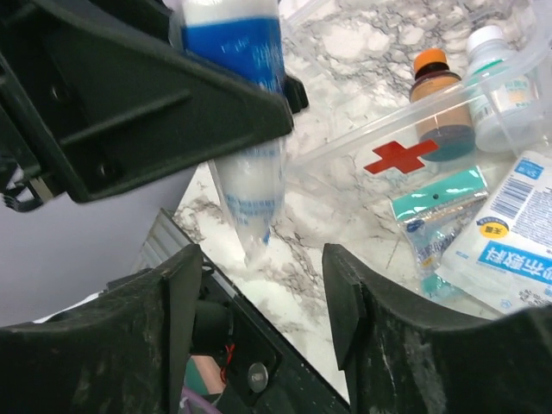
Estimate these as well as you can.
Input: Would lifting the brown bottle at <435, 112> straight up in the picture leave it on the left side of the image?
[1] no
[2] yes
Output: [1] no
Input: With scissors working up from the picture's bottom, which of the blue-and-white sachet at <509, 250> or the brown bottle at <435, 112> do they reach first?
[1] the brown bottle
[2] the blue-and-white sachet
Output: [2] the blue-and-white sachet
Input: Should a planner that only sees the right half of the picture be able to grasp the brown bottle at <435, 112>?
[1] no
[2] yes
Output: [2] yes
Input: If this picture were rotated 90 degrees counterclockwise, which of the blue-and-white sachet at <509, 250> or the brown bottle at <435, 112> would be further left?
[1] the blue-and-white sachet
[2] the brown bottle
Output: [2] the brown bottle
